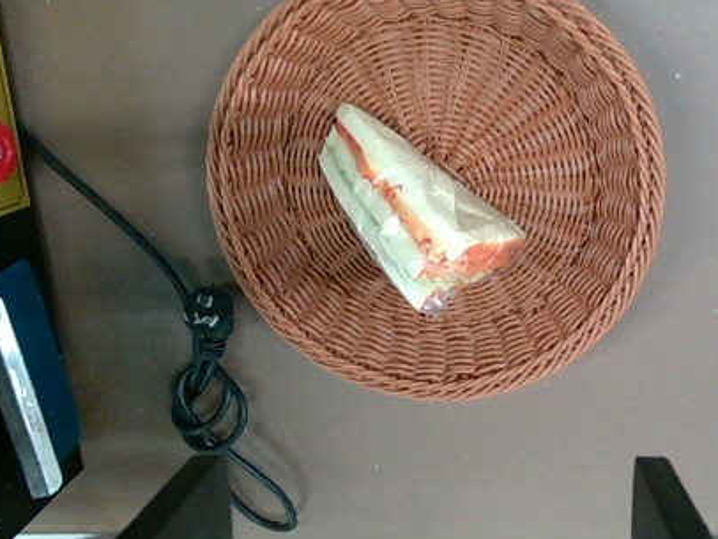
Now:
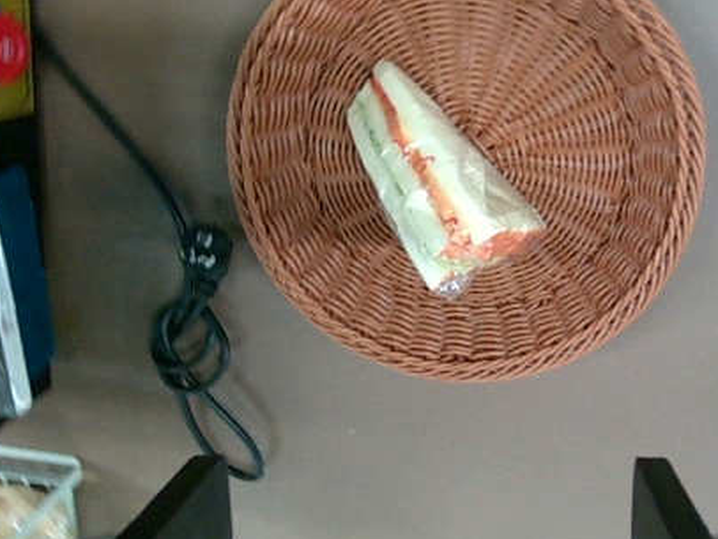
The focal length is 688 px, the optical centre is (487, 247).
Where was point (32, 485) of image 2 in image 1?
out of view
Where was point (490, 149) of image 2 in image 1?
[459, 170]
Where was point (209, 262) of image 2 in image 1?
[213, 322]
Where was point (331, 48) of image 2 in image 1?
[295, 101]
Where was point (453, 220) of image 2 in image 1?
[427, 240]
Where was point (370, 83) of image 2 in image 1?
[335, 127]
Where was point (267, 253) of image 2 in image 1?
[264, 303]
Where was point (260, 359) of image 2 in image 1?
[277, 409]
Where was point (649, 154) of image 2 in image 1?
[611, 150]
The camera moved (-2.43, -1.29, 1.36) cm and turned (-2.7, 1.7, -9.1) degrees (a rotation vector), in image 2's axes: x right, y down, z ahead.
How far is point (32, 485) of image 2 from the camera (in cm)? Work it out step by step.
Match in image 1: out of view, so can't triangulate
Depth by eye ~ 58.0 cm
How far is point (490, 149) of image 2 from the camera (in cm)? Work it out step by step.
Match in image 1: (459, 170)
Lens distortion: small
Without the rotation = (459, 170) rotated by (2.7, -1.7, 9.1) degrees = (454, 132)
Disparity in x = 454 - 490 = -36 px
Pixels from centre = 454 - 487 = -33 px
Depth = (focal length * move right - pixels from centre * move ahead) / disparity = (688 * (-2.43) - (-33) * 1.36) / (-36) = (-1671.84 - (-44.88)) / (-36) = -1626.96 / (-36) = 45.2 cm
